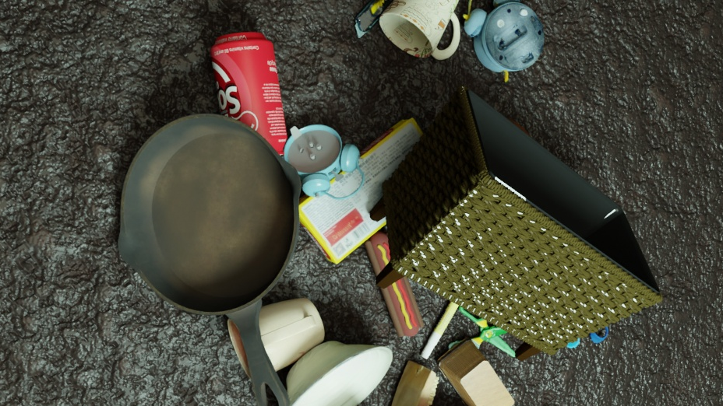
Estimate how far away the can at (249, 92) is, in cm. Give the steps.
Endpoints: (259, 32), (279, 153)
Physical size ~ 14.8 cm
Apparent size = sqrt((279 - 259)**2 + (153 - 32)**2) = 123 px
Focal length ~ 710 px
Distance = focal length * physical size / apparent size = 710 * 14.8 / 123 = 85.4 cm
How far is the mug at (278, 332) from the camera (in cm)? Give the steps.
Endpoints: (235, 352), (321, 318)
Physical size ~ 11.6 cm
Apparent size = sqrt((321 - 235)**2 + (352 - 318)**2) = 92 px
Distance = focal length * physical size / apparent size = 710 * 11.6 / 92 = 89.5 cm
